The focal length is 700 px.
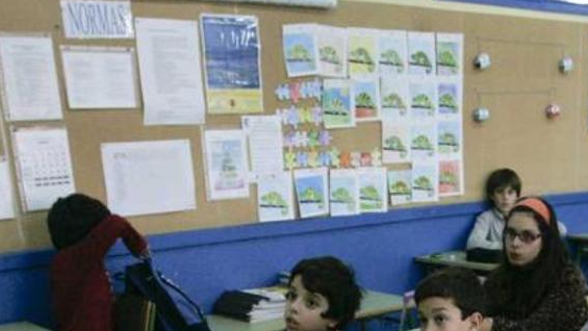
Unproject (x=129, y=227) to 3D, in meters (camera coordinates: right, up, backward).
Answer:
(-0.69, -0.26, -2.92)

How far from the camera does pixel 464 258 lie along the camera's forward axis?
421 centimetres

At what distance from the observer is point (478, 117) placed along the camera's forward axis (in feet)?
14.8

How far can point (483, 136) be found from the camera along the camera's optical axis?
15.1 feet

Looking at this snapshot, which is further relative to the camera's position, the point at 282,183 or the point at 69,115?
the point at 282,183

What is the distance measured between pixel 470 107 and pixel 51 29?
263 centimetres

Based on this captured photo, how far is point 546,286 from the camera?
273cm

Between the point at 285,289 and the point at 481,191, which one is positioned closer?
the point at 285,289

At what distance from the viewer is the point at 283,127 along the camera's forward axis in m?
3.73

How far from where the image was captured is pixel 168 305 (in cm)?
285

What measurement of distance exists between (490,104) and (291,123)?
1.57 metres

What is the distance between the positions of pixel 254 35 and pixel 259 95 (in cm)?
30

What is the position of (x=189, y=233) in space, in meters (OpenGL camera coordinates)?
(-0.50, -0.33, -3.38)

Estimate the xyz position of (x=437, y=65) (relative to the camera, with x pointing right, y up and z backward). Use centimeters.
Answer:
(87, 61, -432)

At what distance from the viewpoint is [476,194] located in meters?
4.59

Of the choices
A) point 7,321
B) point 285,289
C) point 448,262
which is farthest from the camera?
point 448,262

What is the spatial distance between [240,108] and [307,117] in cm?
42

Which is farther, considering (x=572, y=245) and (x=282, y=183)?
(x=572, y=245)

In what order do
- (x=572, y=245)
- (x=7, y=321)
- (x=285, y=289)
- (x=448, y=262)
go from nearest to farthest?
(x=7, y=321), (x=285, y=289), (x=448, y=262), (x=572, y=245)

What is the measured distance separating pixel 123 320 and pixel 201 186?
2.67 ft

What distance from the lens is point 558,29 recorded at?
497 cm

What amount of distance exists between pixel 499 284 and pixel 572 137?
2.63 meters

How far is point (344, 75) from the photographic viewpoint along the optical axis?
395 centimetres
